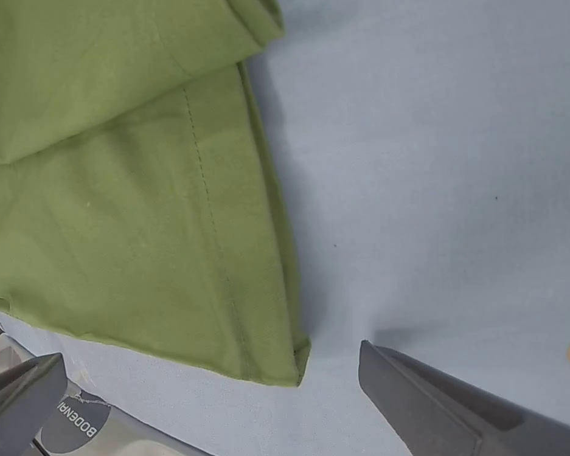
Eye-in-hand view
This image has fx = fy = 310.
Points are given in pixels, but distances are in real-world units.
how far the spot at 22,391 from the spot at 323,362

97mm

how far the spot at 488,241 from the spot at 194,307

104mm

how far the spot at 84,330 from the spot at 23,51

177mm

